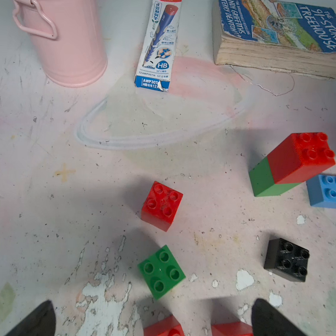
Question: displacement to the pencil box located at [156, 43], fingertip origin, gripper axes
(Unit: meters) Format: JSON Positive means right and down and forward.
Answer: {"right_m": 0.005, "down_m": -0.133, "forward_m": 0.297}

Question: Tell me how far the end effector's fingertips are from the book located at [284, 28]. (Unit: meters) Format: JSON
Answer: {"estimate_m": 0.401}

